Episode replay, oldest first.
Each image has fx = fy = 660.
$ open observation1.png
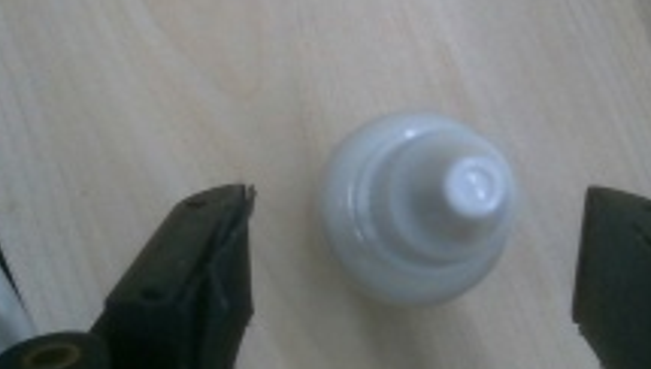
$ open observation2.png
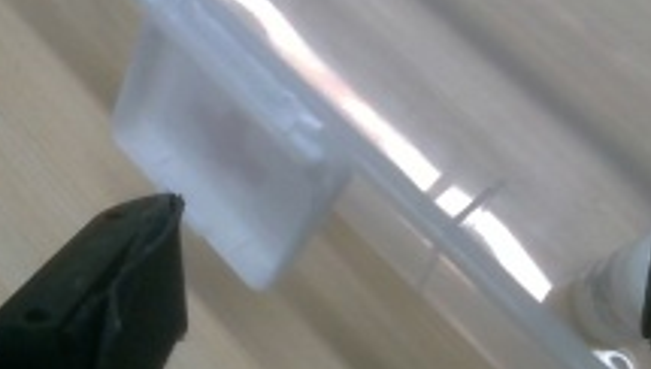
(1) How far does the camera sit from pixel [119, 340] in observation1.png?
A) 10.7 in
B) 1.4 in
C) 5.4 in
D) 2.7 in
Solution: D)
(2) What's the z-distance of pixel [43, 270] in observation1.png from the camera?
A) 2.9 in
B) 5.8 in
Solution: B)
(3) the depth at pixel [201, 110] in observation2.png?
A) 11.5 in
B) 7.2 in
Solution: B)
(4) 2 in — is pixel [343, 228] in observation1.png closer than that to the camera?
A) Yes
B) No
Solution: B)
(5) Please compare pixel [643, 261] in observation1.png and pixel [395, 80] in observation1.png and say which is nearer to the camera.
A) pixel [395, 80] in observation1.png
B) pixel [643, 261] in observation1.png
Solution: B)
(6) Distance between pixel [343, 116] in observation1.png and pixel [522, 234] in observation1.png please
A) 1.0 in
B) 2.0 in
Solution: B)
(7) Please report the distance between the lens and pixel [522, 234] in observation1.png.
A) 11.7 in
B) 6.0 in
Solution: B)
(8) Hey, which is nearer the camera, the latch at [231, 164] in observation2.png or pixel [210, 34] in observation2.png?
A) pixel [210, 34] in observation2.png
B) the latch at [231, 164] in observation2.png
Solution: A)
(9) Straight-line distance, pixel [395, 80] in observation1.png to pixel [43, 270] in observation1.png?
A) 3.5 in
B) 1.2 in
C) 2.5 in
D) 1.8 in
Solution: A)
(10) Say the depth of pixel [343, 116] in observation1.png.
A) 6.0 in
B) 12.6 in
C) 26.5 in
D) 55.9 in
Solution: A)
